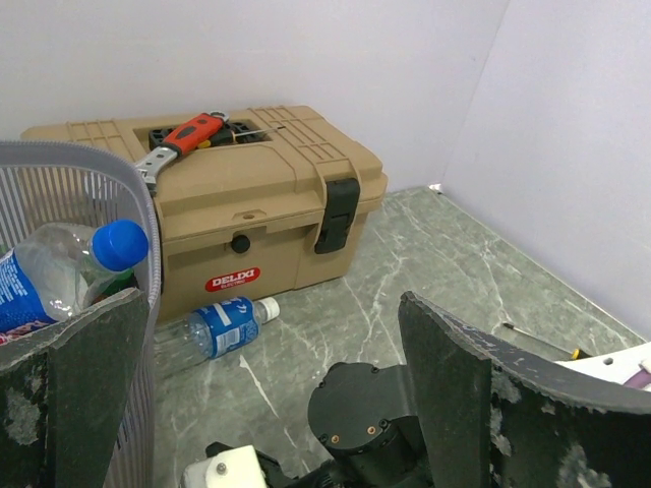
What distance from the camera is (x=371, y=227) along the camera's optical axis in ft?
2.83

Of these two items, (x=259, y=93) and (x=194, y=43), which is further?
(x=259, y=93)

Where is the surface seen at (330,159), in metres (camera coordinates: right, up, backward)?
(0.005, 0.111, -0.576)

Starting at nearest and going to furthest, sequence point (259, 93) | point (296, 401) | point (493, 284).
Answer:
point (296, 401), point (259, 93), point (493, 284)

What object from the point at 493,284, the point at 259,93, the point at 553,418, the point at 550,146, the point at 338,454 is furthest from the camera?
the point at 550,146

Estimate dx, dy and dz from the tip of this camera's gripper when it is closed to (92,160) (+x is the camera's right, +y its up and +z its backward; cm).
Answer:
(-17.3, 8.7, -19.6)

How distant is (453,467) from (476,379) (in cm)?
2.7

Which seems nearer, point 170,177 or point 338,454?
point 338,454

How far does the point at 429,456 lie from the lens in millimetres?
120

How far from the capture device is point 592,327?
740 millimetres

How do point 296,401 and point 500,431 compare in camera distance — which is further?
point 296,401

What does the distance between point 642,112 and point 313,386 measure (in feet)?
2.17

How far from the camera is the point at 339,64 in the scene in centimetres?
73.2

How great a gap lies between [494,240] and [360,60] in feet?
1.45

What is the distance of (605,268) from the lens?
2.685ft

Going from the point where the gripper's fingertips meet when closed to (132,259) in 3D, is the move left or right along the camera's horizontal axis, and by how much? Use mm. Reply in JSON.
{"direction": "left", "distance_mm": 101}

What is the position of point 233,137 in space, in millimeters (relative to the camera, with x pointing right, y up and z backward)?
(-122, 140, -571)

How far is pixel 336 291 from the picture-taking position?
69.7cm

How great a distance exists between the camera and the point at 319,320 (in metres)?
0.64

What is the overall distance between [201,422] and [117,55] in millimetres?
465

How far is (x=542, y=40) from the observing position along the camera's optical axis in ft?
2.68

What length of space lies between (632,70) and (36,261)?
2.796ft

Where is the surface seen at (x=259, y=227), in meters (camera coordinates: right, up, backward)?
(-0.081, 0.020, -0.531)

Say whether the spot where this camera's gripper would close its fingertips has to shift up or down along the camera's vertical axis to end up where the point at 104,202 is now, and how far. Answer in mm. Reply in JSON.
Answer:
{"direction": "up", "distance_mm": 55}

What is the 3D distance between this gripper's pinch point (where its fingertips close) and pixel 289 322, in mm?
488

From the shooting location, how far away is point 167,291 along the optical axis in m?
0.52

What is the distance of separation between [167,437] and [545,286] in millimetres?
675
